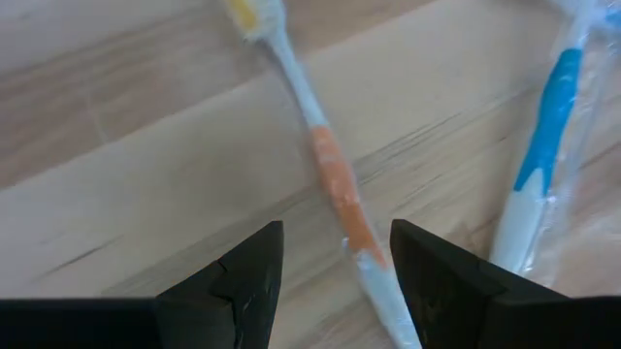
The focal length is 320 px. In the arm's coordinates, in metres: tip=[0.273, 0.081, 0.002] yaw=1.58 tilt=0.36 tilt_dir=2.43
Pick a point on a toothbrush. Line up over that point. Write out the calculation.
Toothbrush: at (259, 17)
Going straight down, the gripper lands at: (328, 222)
Gap right in the picture ≈ -0.026 m
Gap up in the picture ≈ 0.074 m
Picture right, in the arm's axes = (cos(yaw), sin(yaw)) = (cos(1.58), sin(1.58)) = (-0.009, 1.000)
Picture up, in the arm's axes = (-sin(yaw), cos(yaw)) = (-1.000, -0.009)
Move = gap right × picture right + gap up × picture up = -0.026 × (-0.009, 1.000) + 0.074 × (-1.000, -0.009) = (-0.074, -0.027) m
New position = tip + move = (0.273, 0.081) + (-0.074, -0.027) = (0.199, 0.054) m
Distance to move = √((-0.074)² + (-0.027)²) = 0.079 m
Lined up to begin with (within 0.02 m)? 0.079 ≥ 0.02, so no
